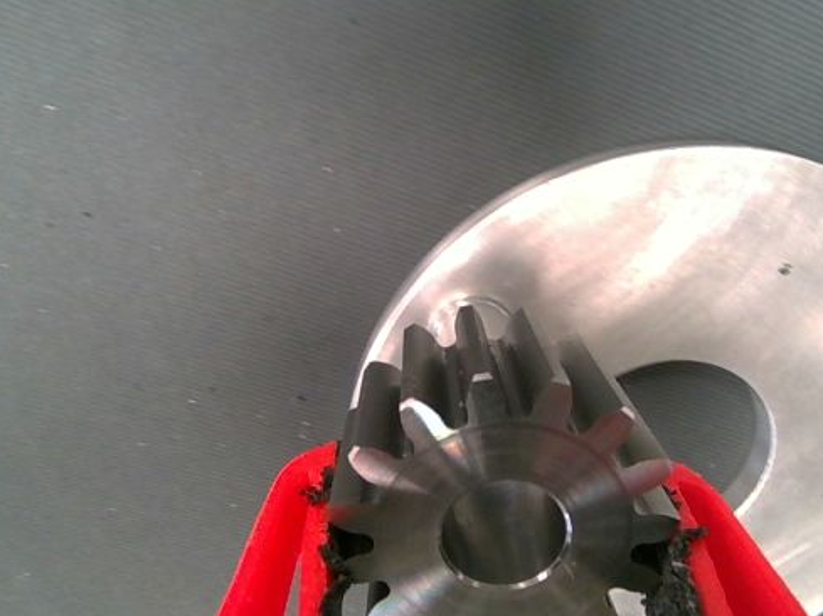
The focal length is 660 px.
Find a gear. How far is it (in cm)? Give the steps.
Position in the image: (493, 507)
Edge pixels: (344, 455), (672, 530)
Apparent size = sqrt((672 - 344)^2 + (530 - 455)^2) = 336 px
Real size ≈ 4.1 cm
Distance = focal length * real size / apparent size = 660 * 4.1 / 336 = 8.1 cm
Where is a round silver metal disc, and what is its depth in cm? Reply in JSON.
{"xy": [756, 263], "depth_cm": 12.8}
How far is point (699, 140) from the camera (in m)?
0.12
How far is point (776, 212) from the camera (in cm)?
12.5
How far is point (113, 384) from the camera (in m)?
0.14
